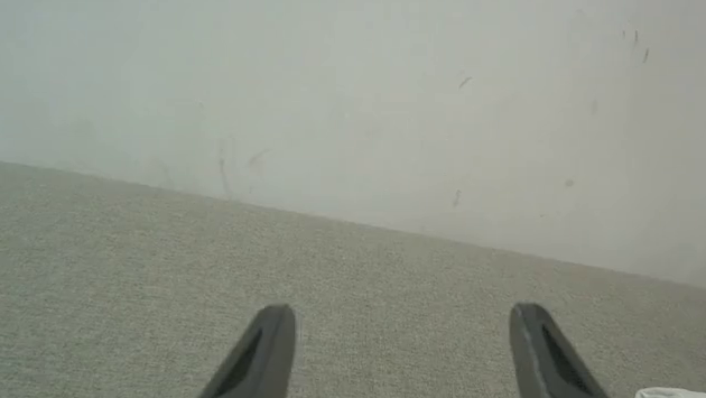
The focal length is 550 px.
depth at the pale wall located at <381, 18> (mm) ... 545
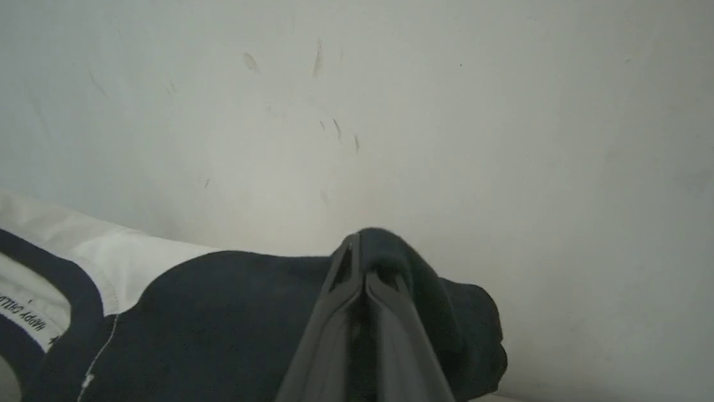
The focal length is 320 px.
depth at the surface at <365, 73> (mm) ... 233
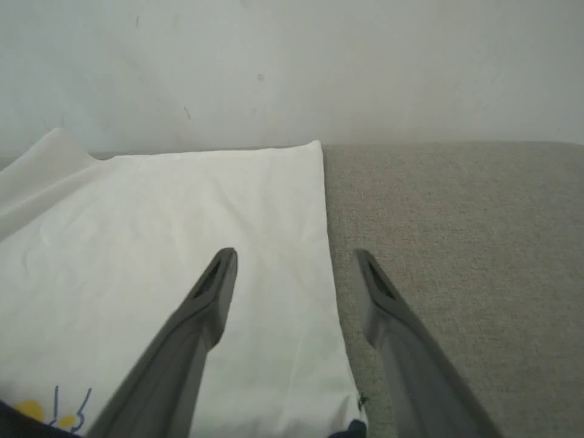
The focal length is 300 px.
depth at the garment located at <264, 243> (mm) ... 212
